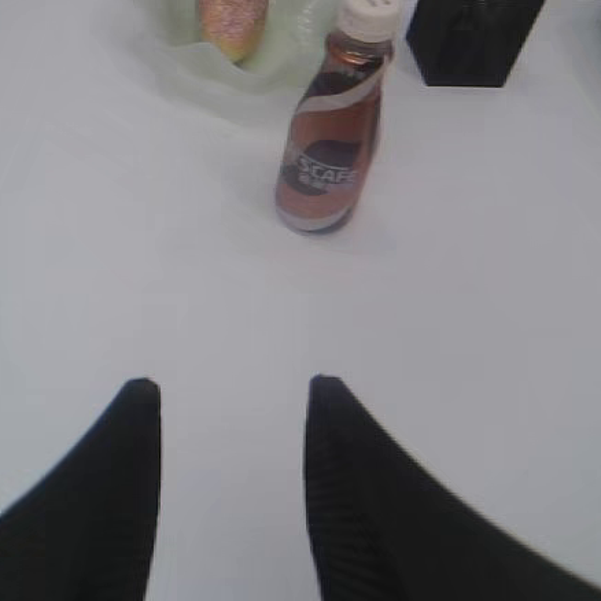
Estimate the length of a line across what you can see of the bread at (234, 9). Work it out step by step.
Actual span ≈ 5.5 cm
Opposite edges: (198, 9), (266, 9)
Apparent span = 266 − 198 = 68 px
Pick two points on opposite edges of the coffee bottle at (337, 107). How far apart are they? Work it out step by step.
Actual span ≈ 4.7 cm
Opposite edges: (302, 99), (379, 117)
Apparent span = √((379 − 302)² + (117 − 99)²) = 79 px
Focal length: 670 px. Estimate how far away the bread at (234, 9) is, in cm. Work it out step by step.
Depth = focal length × actual span ÷ apparent span = 670 × 5.5 ÷ 68 = 54.2 cm
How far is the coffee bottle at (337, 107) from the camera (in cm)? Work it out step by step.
Depth = focal length × actual span ÷ apparent span = 670 × 4.7 ÷ 79 = 39.9 cm
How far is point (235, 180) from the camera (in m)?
0.492
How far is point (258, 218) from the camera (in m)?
0.471
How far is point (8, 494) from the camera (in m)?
0.338
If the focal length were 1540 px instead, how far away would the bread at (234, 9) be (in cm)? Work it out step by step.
Depth = focal length × actual span ÷ apparent span = 1540 × 5.5 ÷ 68 = 124.6 cm
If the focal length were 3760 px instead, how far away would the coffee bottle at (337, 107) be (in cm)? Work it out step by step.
Depth = focal length × actual span ÷ apparent span = 3760 × 4.7 ÷ 79 = 223.7 cm
